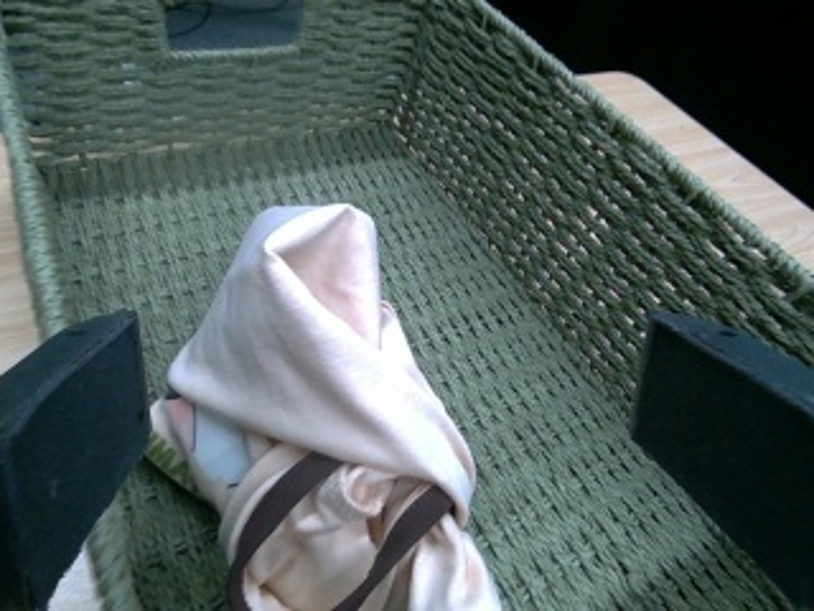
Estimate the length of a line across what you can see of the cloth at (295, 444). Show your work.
Actual span ~ 9.0 cm
Endpoints: (198, 486), (428, 389)
Apparent span = sqrt((428 - 198)**2 + (486 - 389)**2) = 250 px
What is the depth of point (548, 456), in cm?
26.9
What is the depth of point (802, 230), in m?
0.454
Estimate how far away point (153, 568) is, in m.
0.208
